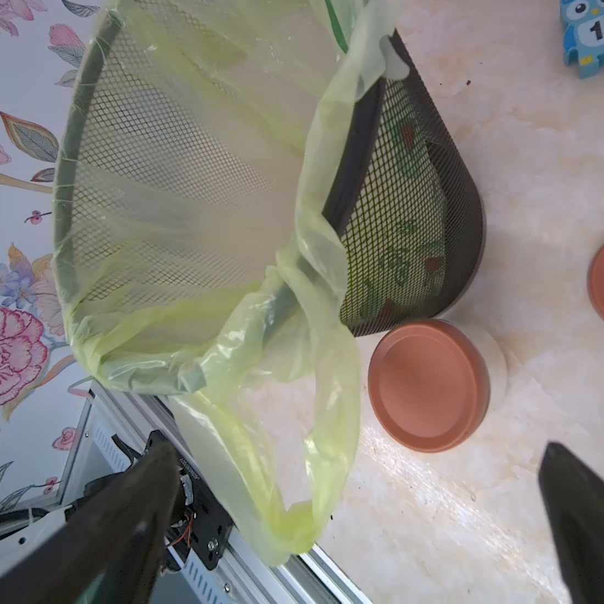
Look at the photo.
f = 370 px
Prompt: Where do I need to move, side to side and up and down, to be pointing at the small blue owl toy at pixel (600,22) in mm?
Response: 203mm right, 118mm up.

Prompt: How far is the small blue owl toy at pixel (600,22) beyond where the jaws currently end, along the gripper axis in mm?
Response: 299mm.

